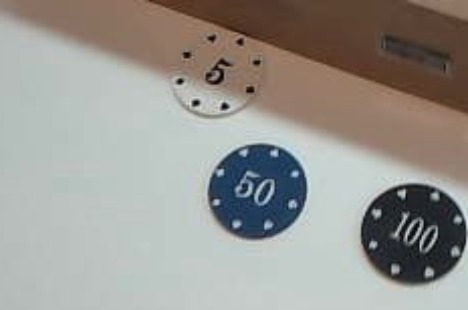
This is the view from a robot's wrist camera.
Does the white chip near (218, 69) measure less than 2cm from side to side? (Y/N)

N

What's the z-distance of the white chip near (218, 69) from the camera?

0.372m

